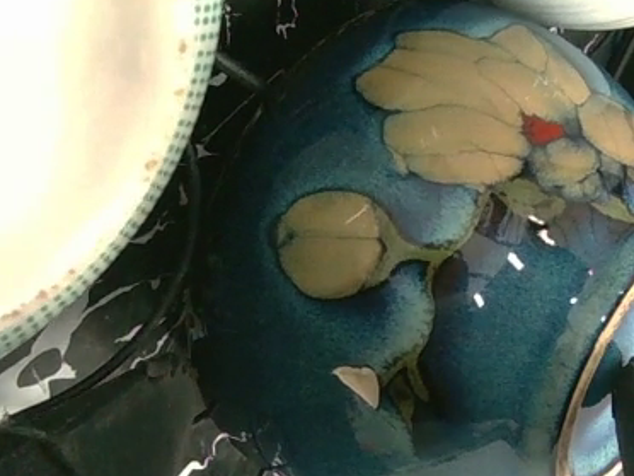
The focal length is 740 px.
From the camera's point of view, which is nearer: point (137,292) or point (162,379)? point (162,379)
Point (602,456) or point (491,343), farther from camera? point (602,456)
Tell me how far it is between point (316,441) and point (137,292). 5.9 cm
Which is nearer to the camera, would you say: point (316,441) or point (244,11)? point (316,441)
